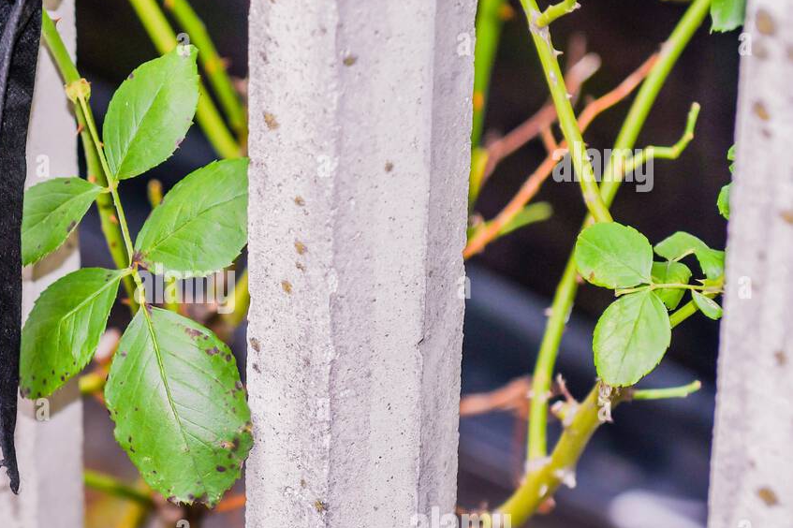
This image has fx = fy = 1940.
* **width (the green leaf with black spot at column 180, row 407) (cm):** 4.5
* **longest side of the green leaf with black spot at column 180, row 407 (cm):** 6.9
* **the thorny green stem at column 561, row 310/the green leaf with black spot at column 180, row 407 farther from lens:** thorny green stem
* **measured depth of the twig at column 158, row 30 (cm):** 78.3
